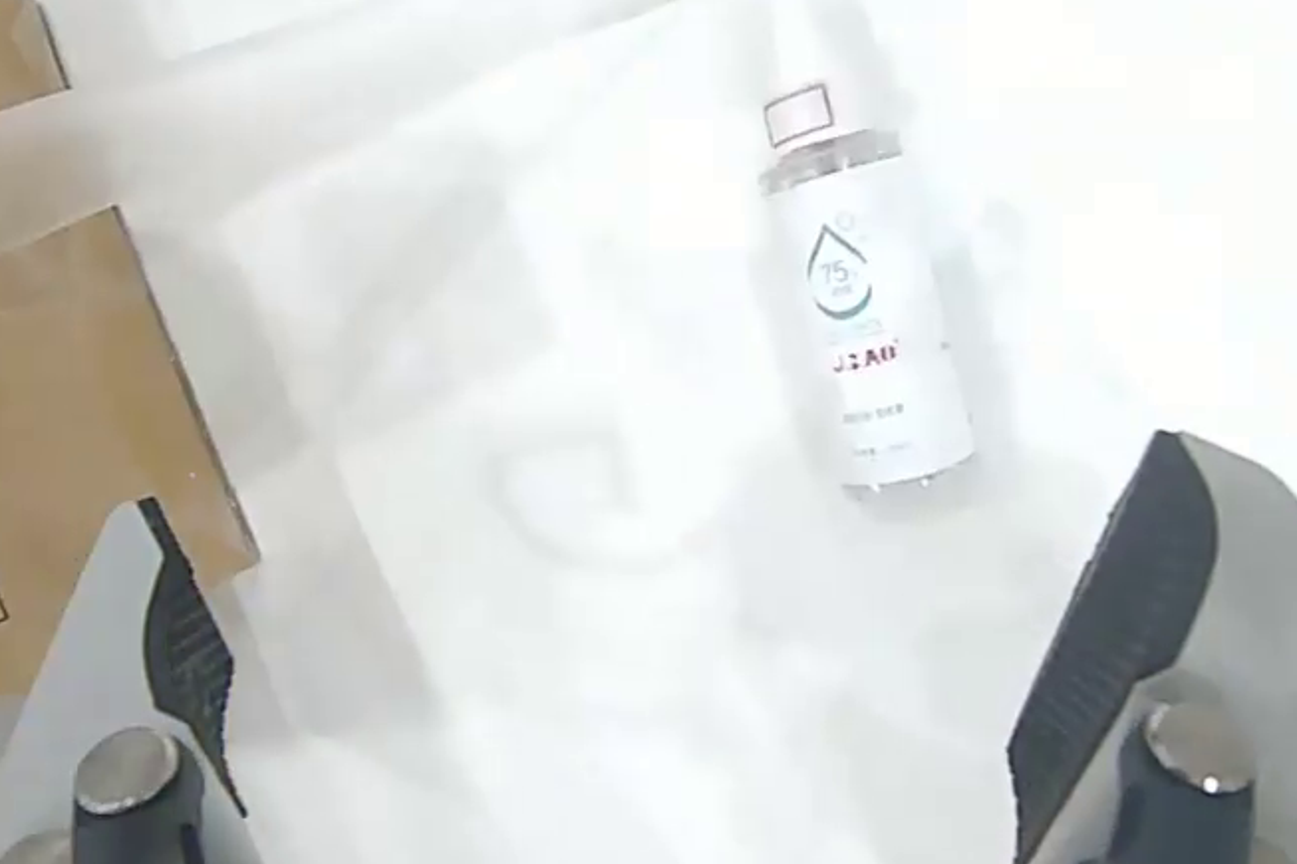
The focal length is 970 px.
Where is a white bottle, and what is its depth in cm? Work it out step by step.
Location: (841, 189)
Edges: (790, 254), (920, 218)
Size in the image = √((920 - 790)² + (254 - 218)²) = 135 px
Actual size ≈ 3.6 cm
Depth = focal length · actual size / size in the image = 970 · 3.6 / 135 = 25.9 cm
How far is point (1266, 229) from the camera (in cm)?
24.9
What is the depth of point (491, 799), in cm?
39.5
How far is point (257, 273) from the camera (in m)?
0.368
